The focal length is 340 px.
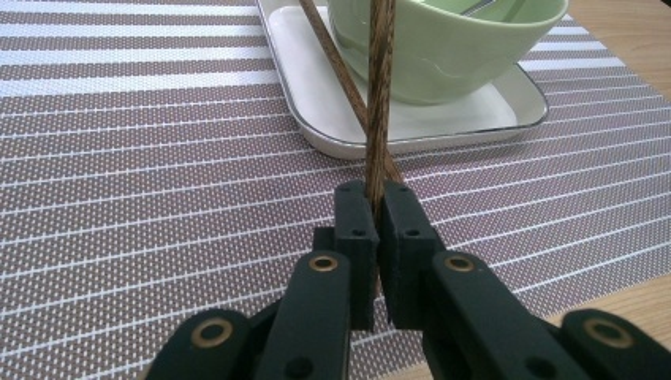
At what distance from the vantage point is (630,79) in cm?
27.2

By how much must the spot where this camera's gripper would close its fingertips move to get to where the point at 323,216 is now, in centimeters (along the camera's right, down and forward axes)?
(-1.5, 0.4, 3.6)

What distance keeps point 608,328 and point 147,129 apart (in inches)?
6.88

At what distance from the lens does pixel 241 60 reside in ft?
0.643

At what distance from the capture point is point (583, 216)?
179 millimetres

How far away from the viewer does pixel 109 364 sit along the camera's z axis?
10.6 cm

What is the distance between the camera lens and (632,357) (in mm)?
51

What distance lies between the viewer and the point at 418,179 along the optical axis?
0.171 meters

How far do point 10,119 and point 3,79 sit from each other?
26 millimetres

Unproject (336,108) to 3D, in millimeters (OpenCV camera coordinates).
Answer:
(0, -44, 185)

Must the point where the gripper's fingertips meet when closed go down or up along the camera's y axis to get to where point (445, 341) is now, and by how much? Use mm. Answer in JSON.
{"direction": "down", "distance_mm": 23}

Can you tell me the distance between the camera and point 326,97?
189 mm

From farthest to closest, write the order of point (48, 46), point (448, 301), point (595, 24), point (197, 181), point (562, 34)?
point (595, 24)
point (562, 34)
point (48, 46)
point (197, 181)
point (448, 301)

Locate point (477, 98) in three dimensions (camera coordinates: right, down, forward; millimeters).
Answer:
(88, -57, 213)

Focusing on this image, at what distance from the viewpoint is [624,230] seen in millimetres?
179

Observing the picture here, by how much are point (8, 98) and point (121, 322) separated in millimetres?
121

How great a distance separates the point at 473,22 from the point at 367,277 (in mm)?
110

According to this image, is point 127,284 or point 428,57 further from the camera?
point 428,57

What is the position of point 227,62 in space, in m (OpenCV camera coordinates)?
(-0.062, -0.072, 0.193)

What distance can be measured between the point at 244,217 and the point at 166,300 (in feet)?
0.135

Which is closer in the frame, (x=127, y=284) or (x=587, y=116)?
(x=127, y=284)

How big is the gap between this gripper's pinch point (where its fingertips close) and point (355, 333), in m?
0.046

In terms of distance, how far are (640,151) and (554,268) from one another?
130 mm

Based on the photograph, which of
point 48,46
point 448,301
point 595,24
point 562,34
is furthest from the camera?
point 595,24

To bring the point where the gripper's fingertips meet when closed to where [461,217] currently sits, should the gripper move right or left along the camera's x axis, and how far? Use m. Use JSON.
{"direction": "right", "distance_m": 0.050}

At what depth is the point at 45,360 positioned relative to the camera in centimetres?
10.4

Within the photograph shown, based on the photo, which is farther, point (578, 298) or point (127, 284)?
point (578, 298)
